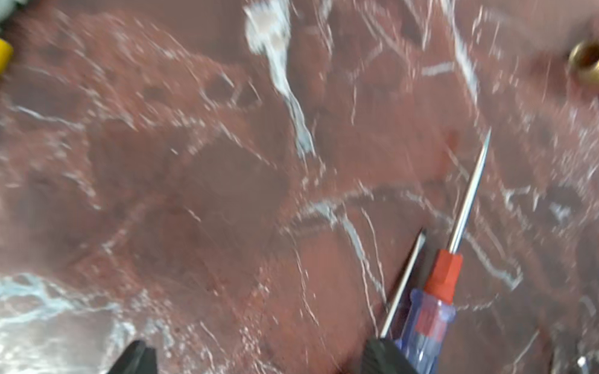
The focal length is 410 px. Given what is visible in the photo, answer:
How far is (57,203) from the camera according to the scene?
14.1 centimetres

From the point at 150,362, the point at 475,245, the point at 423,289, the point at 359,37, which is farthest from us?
the point at 475,245

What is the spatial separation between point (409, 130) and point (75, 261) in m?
0.159

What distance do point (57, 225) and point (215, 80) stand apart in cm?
7.9

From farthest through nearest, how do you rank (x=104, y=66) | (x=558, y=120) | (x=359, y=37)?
(x=558, y=120), (x=359, y=37), (x=104, y=66)

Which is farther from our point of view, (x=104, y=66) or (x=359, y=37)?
(x=359, y=37)

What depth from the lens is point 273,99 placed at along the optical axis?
6.87 inches

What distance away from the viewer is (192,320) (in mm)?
168

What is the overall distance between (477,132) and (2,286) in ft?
0.745

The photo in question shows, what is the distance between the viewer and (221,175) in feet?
0.550

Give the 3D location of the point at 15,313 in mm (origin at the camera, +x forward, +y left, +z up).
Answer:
(139, 100, -41)

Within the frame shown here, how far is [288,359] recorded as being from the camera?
0.623 feet

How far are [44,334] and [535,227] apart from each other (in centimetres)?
25.2

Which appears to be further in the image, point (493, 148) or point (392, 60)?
point (493, 148)

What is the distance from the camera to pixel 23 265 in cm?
13.9

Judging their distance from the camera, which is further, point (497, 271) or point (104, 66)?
point (497, 271)

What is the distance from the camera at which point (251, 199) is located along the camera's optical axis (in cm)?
17.5

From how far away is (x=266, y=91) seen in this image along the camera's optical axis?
17.3cm

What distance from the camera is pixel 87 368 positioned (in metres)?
0.152

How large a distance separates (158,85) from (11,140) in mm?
54

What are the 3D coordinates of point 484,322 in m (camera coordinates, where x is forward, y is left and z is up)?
(0.241, -0.097, -0.065)

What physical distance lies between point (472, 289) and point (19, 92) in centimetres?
23.0

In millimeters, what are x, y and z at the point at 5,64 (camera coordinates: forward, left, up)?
(128, 104, 40)
